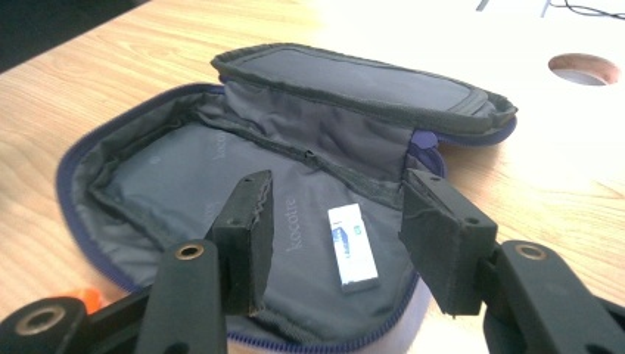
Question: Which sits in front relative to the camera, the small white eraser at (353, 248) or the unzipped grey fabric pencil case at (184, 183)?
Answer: small white eraser

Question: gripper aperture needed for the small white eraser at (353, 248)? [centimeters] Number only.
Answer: 1.6

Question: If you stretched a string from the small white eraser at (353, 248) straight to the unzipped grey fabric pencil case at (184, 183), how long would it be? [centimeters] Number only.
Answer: 11.9

